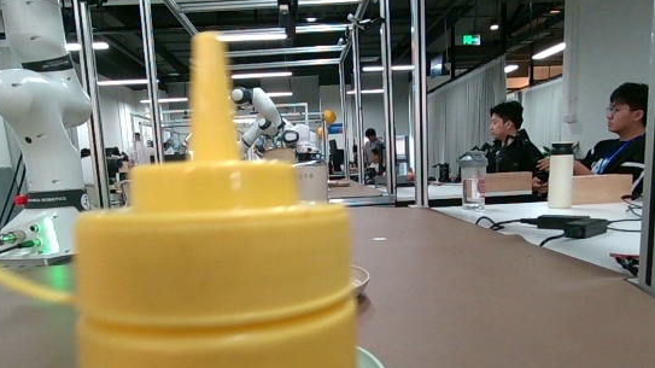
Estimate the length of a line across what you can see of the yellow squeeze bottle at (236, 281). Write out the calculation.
True size ≈ 5.7 cm
Edge pixels: (79, 286), (349, 278)
Apparent size = √((349 - 79)² + (286 - 278)²) = 270 px
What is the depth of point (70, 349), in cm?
47.9
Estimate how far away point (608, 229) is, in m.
1.059
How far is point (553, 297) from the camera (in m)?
0.568
